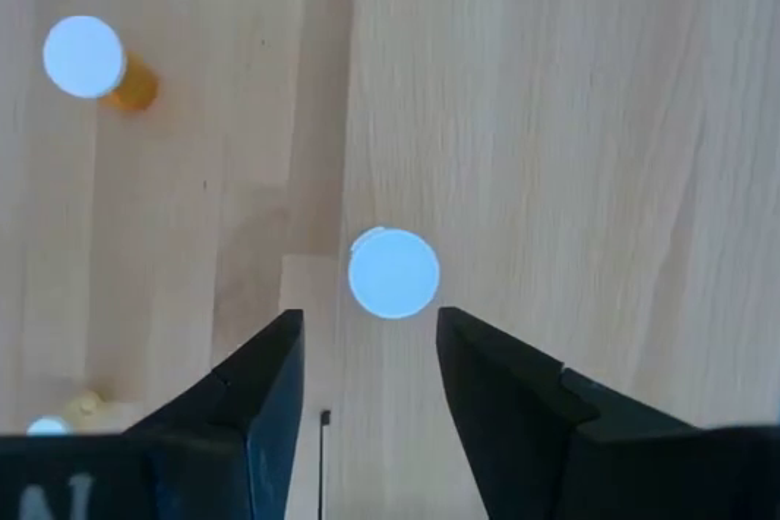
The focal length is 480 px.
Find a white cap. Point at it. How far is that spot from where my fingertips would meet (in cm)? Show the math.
Where the fingertips would meet: at (373, 336), depth ≈ 10.9 cm
White cap: at (85, 53), depth ≈ 27.0 cm
Ahead = object depth - fingertip depth = 27.0 - 10.9 = 16.1 cm
Right of the fingertips ≈ -14.9 cm
Down from the fingertips ≈ -13.4 cm
Distance = √(ahead² + right² + down²) = √(16.1² + (-14.9)² + (-13.4)²) = 25.7 cm
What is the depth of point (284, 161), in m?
0.338
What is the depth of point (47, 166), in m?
0.339
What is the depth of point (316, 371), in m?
0.351
